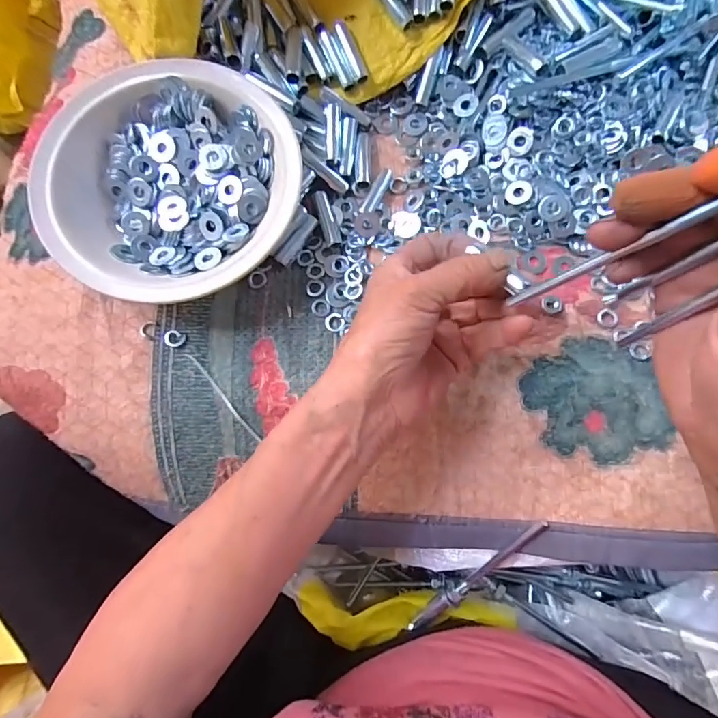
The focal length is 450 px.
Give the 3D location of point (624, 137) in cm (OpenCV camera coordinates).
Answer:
(18.6, -15.5, 31.9)

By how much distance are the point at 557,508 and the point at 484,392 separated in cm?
9.4

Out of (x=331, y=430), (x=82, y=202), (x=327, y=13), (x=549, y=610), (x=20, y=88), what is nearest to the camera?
(x=331, y=430)

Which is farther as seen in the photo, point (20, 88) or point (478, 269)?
point (20, 88)

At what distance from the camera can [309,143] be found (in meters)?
0.334

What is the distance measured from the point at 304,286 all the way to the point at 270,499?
158 mm

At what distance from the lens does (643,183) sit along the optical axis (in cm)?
17.8

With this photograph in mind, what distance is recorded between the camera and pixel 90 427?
0.315 m

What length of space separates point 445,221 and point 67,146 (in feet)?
0.856

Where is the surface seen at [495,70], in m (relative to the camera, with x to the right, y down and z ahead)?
(0.102, -0.215, 0.338)

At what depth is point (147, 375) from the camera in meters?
0.316

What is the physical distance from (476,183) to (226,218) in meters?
0.183

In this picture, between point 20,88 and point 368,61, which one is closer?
point 368,61

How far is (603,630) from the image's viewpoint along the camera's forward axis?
35.8cm

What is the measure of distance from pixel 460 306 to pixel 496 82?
18.4 cm

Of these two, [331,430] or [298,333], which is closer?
[331,430]

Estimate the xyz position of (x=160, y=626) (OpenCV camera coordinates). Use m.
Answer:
(-0.102, 0.136, 0.232)

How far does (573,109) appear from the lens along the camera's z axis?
31.9 centimetres

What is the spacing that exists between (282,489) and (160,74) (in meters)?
0.289

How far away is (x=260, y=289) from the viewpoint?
0.332m

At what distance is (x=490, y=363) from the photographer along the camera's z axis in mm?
312

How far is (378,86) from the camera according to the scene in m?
0.342

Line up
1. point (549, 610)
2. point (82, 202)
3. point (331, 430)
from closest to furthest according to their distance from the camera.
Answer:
point (331, 430), point (82, 202), point (549, 610)
